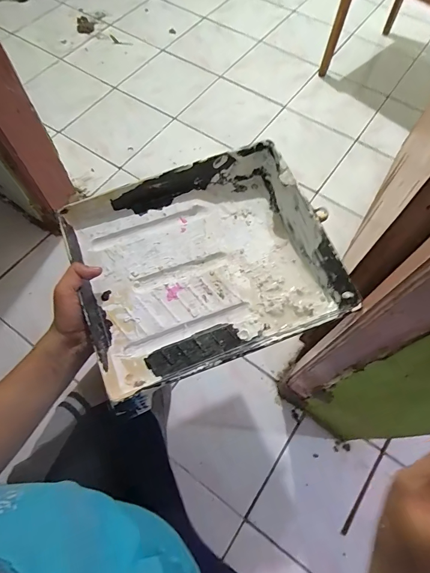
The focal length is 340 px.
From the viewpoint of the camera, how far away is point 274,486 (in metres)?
0.80

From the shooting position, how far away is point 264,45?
1.54 metres

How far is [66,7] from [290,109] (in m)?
1.71

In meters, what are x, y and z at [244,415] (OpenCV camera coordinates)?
(0.073, 0.323, 0.848)

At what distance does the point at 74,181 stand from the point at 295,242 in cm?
97.2

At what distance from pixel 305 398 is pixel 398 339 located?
17.19 inches

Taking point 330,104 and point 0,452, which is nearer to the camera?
point 0,452

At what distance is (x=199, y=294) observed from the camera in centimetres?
48.5

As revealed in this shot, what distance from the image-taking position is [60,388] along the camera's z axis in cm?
45.9

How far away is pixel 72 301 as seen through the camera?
0.43 meters

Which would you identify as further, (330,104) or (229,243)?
(330,104)

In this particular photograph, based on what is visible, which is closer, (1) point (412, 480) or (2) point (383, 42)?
(1) point (412, 480)

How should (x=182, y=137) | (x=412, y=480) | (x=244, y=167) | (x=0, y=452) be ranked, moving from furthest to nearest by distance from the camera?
(x=182, y=137) → (x=244, y=167) → (x=0, y=452) → (x=412, y=480)

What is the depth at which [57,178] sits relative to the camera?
1.09 meters

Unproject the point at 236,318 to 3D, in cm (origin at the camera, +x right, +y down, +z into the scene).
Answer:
(3.0, 4.5, 47.7)

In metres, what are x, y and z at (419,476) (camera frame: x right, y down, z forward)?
(0.138, 0.129, 0.230)

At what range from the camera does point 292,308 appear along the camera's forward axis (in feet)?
1.64

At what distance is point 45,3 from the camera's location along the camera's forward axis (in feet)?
6.87

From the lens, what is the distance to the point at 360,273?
511mm

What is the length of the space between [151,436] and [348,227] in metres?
0.84

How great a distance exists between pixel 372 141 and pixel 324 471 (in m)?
1.11

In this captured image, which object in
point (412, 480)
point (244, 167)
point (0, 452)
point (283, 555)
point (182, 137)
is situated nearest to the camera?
point (412, 480)

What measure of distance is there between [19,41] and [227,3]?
1.19 meters
